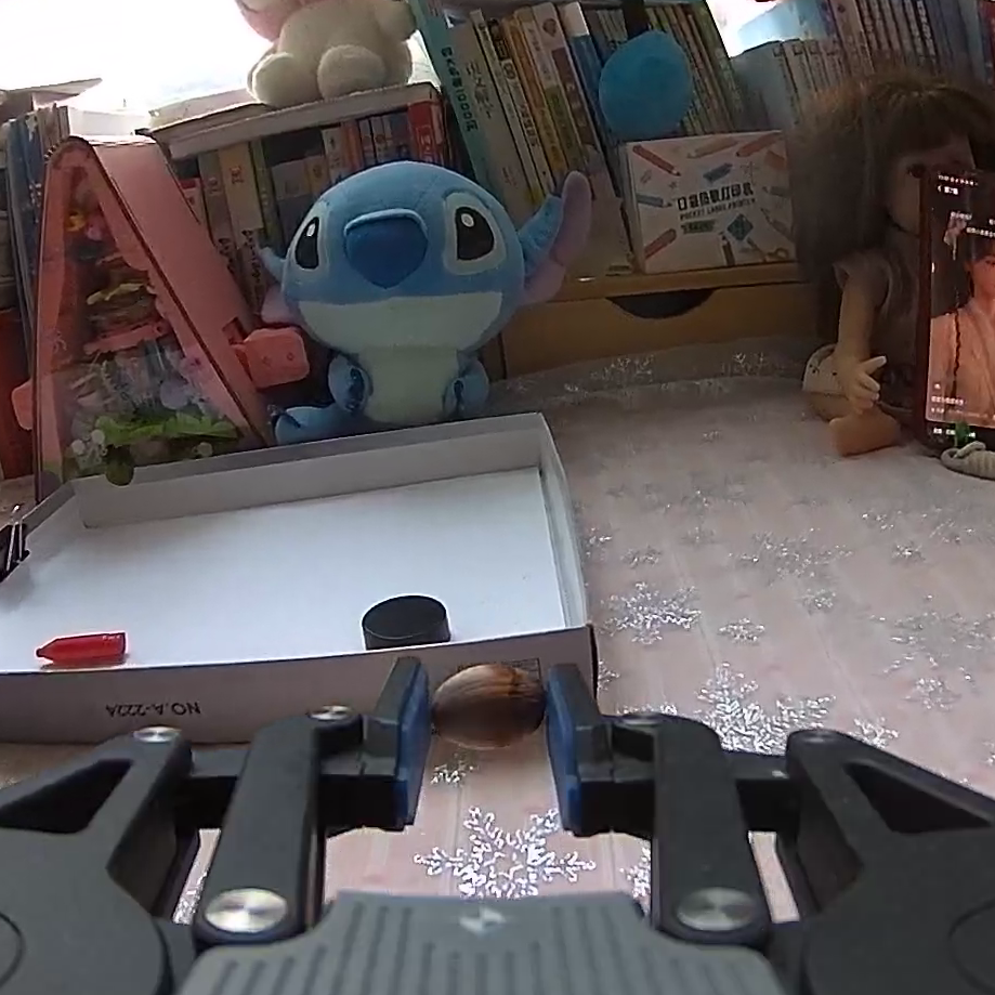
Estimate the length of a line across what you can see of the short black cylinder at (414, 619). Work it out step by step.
True size: about 3.4 cm
Edges: (361, 626), (448, 616)
Size in pixels = sqrt((448 - 361)^2 + (626 - 616)^2) = 88 px
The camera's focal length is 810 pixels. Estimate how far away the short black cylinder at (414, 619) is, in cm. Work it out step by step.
Distance from the camera = focal length * true size / size in pixels = 810 * 3.4 / 88 = 31.3 cm
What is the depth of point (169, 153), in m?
0.549
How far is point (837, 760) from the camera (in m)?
0.080
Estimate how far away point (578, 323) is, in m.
0.566
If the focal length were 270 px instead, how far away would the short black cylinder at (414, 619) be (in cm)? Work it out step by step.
Distance from the camera = focal length * true size / size in pixels = 270 * 3.4 / 88 = 10.4 cm
